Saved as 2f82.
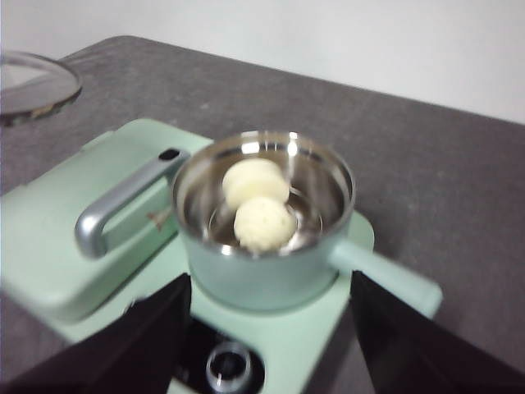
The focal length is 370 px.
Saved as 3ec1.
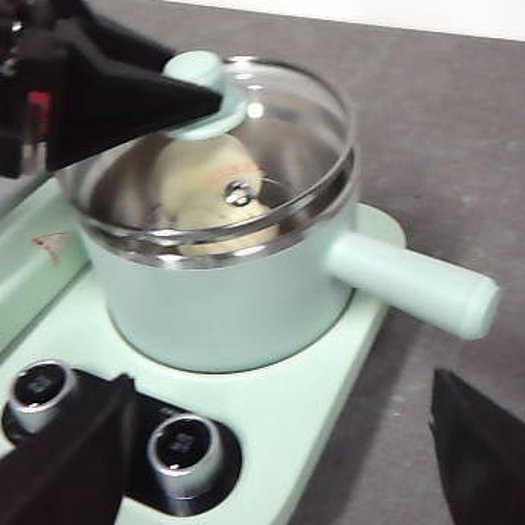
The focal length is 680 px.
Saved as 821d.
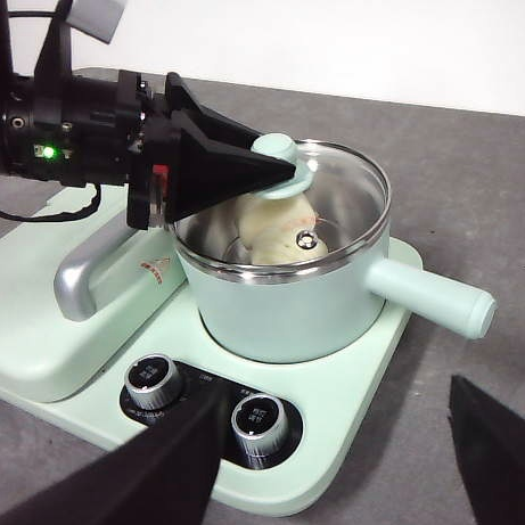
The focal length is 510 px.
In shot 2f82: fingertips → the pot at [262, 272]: 0.152 m.
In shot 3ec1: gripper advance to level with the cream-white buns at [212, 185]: 0.226 m.
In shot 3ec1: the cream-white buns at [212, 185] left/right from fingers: Left: 0.035 m.
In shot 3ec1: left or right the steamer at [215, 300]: Left.
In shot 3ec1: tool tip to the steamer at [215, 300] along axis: 0.192 m.
